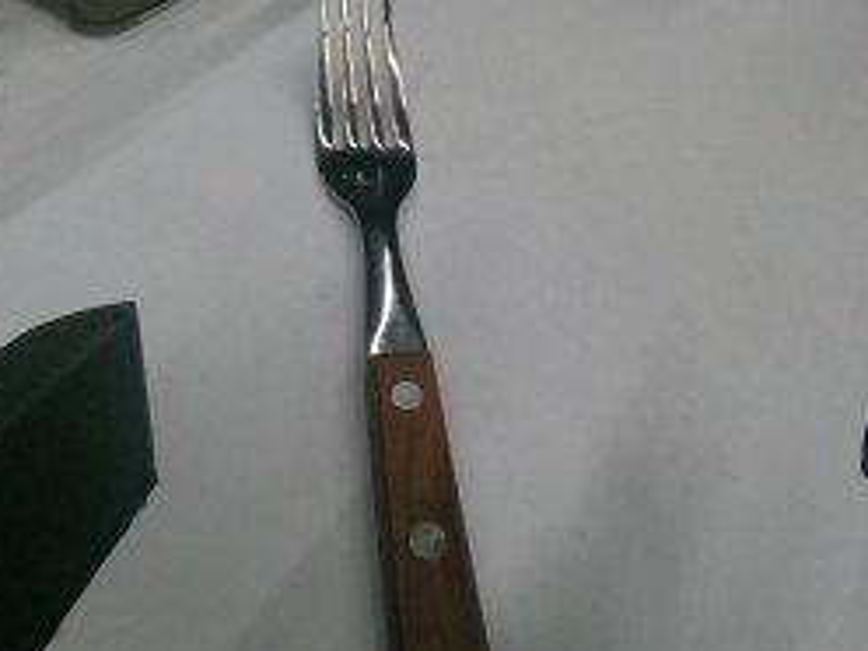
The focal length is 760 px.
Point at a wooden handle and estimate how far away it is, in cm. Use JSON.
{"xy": [435, 617], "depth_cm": 11.4}
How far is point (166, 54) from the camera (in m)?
0.207
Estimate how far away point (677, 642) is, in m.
0.125
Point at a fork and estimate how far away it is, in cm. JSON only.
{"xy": [369, 155], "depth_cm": 18.7}
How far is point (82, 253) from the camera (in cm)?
16.2
